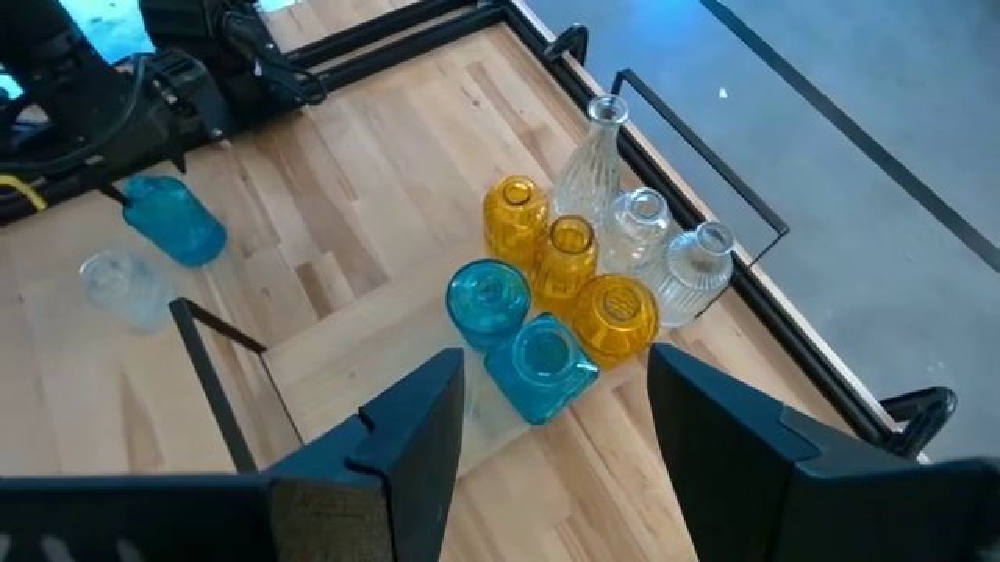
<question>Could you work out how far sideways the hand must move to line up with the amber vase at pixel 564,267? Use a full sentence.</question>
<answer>The off-center distance of the amber vase at pixel 564,267 from the gripper centerline is 34 millimeters right.</answer>
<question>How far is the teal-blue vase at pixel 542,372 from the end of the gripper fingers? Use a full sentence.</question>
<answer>The distance separating the teal-blue vase at pixel 542,372 from the fingertips is 245 millimeters.</answer>
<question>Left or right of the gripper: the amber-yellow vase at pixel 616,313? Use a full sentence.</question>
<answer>To grasp the amber-yellow vase at pixel 616,313, the jaws have to slide right.</answer>
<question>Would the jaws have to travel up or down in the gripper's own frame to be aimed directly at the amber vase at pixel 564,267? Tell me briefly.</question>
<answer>Move the gripper down.</answer>
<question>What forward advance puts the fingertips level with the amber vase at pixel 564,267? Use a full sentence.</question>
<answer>The gripper's remaining advance to be level with the amber vase at pixel 564,267 is 299 millimeters.</answer>
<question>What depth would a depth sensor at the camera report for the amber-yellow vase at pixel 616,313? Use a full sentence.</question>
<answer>The z-distance from the camera to the amber-yellow vase at pixel 616,313 is 397 millimeters.</answer>
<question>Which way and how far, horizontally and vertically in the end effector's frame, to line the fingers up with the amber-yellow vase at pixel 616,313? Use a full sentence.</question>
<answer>It's 72 millimeters right and 107 millimeters down in the gripper's frame.</answer>
